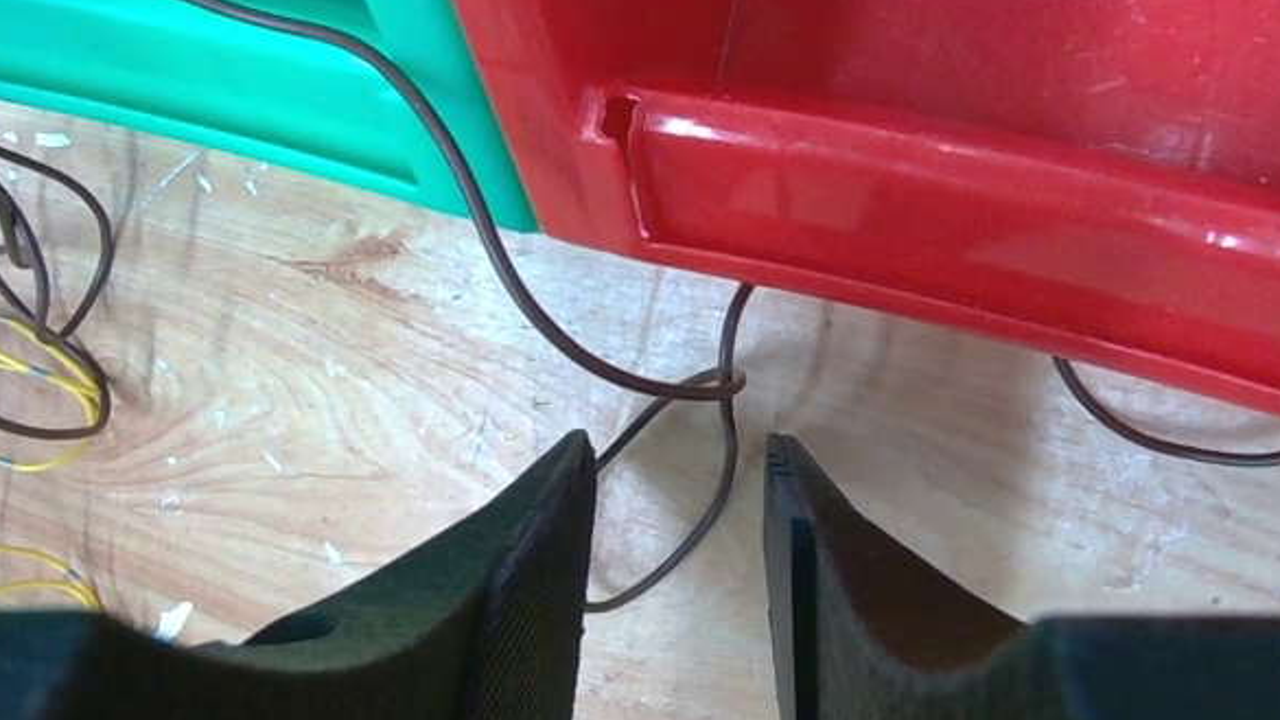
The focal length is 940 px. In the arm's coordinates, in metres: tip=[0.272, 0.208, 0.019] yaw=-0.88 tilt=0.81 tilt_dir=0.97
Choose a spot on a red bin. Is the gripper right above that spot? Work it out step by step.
Red bin: pixel (1114, 233)
Spot straight below the gripper: (698, 449)
Gap right in the picture ≈ 0.058 m
Gap up in the picture ≈ 0.035 m
Picture right, in the arm's axes = (cos(yaw), sin(yaw)) = (cos(-0.88), sin(-0.88)) = (0.637, -0.771)
Picture up, in the arm's axes = (-sin(yaw), cos(yaw)) = (0.771, 0.637)
Move = gap right * picture right + gap up * picture up = 0.058 * (0.637, -0.771) + 0.035 * (0.771, 0.637) = (0.064, -0.022) m
New position = tip + move = (0.272, 0.208) + (0.064, -0.022) = (0.336, 0.186) m
Distance to move = sqrt(0.064^2 + (-0.022)^2) = 0.068 m
Lined up (within 0.02 m)? 0.068 >= 0.02, so no
